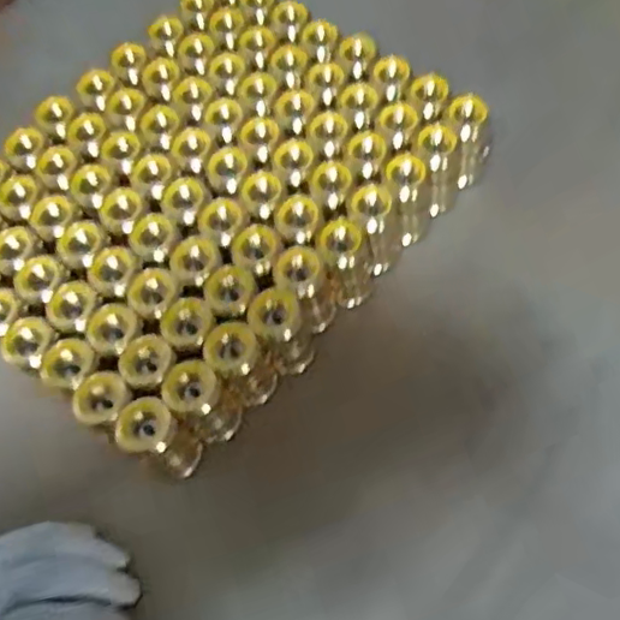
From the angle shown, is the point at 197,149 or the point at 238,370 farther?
the point at 197,149

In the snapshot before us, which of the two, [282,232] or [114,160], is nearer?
[282,232]

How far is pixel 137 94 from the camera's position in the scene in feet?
1.704

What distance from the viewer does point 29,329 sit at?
43.4 cm

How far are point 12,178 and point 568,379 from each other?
40.0 cm

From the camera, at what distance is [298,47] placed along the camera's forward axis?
0.504 meters

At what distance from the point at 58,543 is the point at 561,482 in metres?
0.297

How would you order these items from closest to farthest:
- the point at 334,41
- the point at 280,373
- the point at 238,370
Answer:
the point at 238,370 → the point at 280,373 → the point at 334,41

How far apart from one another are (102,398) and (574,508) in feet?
0.948

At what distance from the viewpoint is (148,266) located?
44.3 cm

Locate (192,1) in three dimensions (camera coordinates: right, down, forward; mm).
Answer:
(-88, -237, 542)

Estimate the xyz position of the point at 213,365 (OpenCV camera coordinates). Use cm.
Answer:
(-5.5, 3.3, 40.5)

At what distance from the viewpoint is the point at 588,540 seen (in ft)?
1.286

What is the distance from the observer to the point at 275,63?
0.505 meters

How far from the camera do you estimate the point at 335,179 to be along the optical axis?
454 millimetres

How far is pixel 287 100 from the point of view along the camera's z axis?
0.492 m

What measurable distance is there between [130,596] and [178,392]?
117 millimetres

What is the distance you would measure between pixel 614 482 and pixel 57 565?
325 millimetres

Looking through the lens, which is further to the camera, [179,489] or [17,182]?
[17,182]

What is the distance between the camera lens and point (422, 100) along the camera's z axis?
47.3 cm

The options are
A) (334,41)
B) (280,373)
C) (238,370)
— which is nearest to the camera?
(238,370)

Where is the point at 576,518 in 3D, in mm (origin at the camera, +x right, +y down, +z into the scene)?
(161, 126, 399)

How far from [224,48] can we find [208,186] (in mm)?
126
